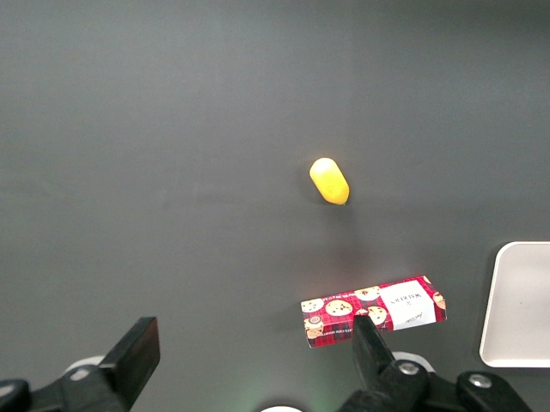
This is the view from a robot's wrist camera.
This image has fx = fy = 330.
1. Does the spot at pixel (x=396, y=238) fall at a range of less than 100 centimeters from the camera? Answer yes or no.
Yes
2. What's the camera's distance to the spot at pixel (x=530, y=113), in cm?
55.5 centimeters
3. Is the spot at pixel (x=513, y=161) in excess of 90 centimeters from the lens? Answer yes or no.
No
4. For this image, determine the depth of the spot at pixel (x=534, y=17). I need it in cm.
52.5 centimeters
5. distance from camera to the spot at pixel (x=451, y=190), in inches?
22.9 inches
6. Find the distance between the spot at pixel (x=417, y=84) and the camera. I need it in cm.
54.6 centimeters
